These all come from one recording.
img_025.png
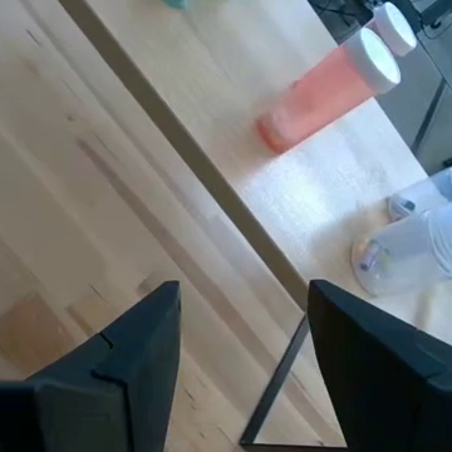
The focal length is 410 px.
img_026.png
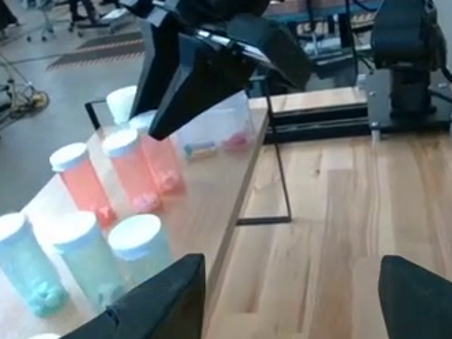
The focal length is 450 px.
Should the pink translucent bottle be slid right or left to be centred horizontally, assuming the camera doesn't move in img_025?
left

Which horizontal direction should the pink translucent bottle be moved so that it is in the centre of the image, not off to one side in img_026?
right

